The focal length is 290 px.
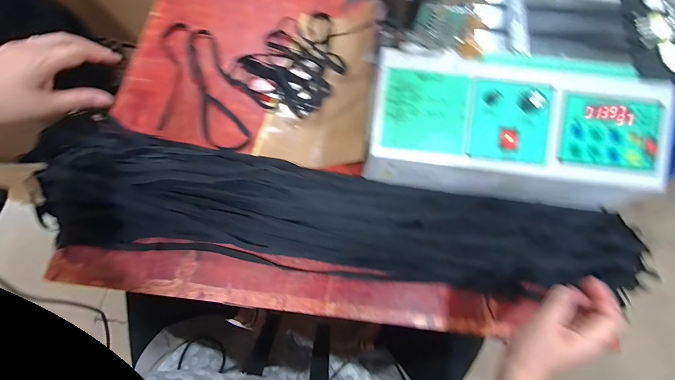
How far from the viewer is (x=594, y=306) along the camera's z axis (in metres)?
0.332

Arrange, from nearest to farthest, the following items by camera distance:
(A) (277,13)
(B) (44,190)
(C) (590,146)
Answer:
(C) (590,146) → (B) (44,190) → (A) (277,13)

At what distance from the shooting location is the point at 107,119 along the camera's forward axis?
0.530 metres

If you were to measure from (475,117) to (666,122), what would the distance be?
254 mm

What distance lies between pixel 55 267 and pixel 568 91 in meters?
0.804

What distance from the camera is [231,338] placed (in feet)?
1.808

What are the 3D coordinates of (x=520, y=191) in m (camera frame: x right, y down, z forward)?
(0.274, 0.002, 0.434)

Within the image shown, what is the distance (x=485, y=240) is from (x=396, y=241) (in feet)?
0.456

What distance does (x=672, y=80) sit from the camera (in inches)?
15.36

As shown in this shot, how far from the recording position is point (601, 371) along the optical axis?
3.310ft

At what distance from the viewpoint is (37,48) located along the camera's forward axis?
300mm

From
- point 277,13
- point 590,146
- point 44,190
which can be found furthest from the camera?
point 277,13

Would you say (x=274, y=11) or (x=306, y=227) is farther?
(x=274, y=11)

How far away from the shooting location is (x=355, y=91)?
0.513m

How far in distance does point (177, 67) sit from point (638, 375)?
5.475ft

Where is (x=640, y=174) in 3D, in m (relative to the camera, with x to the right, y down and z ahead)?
(0.404, -0.021, 0.384)

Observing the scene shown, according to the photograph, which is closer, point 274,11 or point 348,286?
point 348,286

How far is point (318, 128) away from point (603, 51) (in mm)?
441

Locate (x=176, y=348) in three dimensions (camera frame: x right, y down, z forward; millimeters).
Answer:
(-277, 273, 497)

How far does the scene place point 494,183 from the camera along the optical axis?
42.0 cm

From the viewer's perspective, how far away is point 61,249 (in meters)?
0.460

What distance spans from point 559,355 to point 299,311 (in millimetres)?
332

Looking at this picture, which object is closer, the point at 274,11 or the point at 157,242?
the point at 157,242
